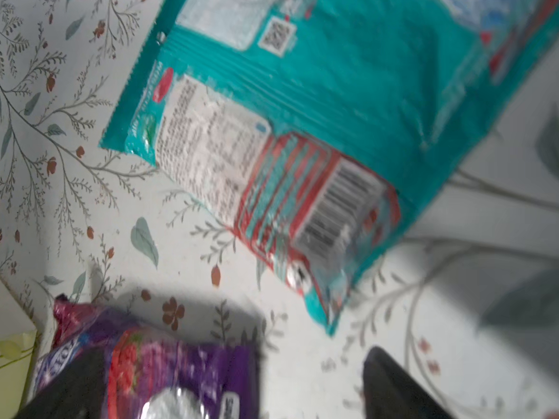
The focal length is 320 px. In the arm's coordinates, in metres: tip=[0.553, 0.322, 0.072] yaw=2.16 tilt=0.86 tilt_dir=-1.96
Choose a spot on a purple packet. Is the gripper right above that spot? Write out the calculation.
Purple packet: pixel (178, 416)
Going straight down, the gripper lands at: (299, 327)
Offset right in the image ≈ -0.047 m
Offset up in the image ≈ -0.034 m
Image right, in the arm's axes = (cos(yaw), sin(yaw)) = (cos(2.16), sin(2.16)) = (-0.556, 0.831)
Image up, in the arm's axes = (-sin(yaw), cos(yaw)) = (-0.831, -0.556)
Move = offset right × image right + offset up × image up = -0.047 × (-0.556, 0.831) + (-0.034) × (-0.831, -0.556) = (0.054, -0.020) m
New position = tip + move = (0.553, 0.322) + (0.054, -0.020) = (0.607, 0.302) m
Distance to move = √(0.054² + (-0.020)²) = 0.058 m
Lined up (within 0.02 m)? 0.058 ≥ 0.02, so no
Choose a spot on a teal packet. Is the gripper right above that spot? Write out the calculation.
Teal packet: pixel (328, 70)
Going straight down, the gripper lands at: (299, 327)
Offset right in the image ≈ 0.029 m
Offset up in the image ≈ 0.091 m
Image right, in the arm's axes = (cos(yaw), sin(yaw)) = (cos(2.16), sin(2.16)) = (-0.556, 0.831)
Image up, in the arm's axes = (-sin(yaw), cos(yaw)) = (-0.831, -0.556)
Move = offset right × image right + offset up × image up = 0.029 × (-0.556, 0.831) + 0.091 × (-0.831, -0.556) = (-0.092, -0.026) m
New position = tip + move = (0.553, 0.322) + (-0.092, -0.026) = (0.461, 0.296) m
Distance to move = √((-0.092)² + (-0.026)²) = 0.096 m
Lined up (within 0.02 m)? 0.096 ≥ 0.02, so no
